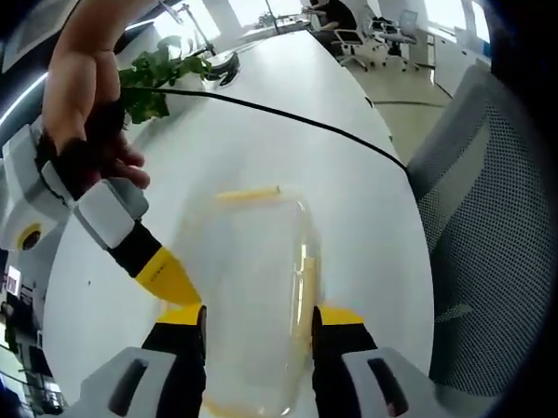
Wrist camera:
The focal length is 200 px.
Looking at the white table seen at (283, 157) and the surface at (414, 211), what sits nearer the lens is the surface at (414, 211).
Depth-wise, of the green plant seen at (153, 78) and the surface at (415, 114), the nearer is the green plant seen at (153, 78).
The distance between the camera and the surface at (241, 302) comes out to nineteen centimetres.
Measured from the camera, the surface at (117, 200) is eight centimetres away.
